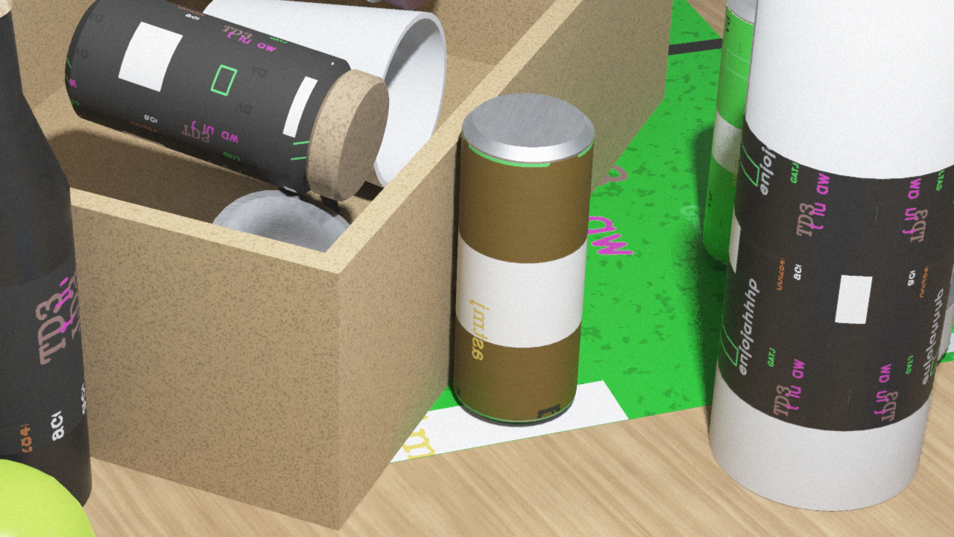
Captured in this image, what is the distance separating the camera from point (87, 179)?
1.101 metres

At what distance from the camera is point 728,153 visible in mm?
1024

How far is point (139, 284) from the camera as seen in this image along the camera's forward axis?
862mm

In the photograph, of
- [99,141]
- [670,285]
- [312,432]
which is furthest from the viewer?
[99,141]

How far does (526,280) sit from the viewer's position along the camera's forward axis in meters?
0.904

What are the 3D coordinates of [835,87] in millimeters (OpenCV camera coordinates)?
(129, -65, 806)

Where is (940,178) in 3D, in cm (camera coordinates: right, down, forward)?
(17.2, -3.3, 83.1)

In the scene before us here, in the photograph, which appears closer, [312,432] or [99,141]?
[312,432]

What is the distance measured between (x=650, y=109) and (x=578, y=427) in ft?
0.916

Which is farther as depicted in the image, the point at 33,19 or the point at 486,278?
the point at 33,19

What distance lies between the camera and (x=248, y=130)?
948 millimetres

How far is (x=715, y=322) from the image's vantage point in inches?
40.07

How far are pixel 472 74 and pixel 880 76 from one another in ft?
1.425

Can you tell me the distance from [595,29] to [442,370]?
19.3 cm

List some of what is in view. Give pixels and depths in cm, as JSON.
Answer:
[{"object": "jar", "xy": [227, 95], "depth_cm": 94.8}]

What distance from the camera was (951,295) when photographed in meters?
0.982

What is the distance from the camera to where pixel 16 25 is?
1.124 meters

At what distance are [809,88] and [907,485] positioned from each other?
19.6 centimetres
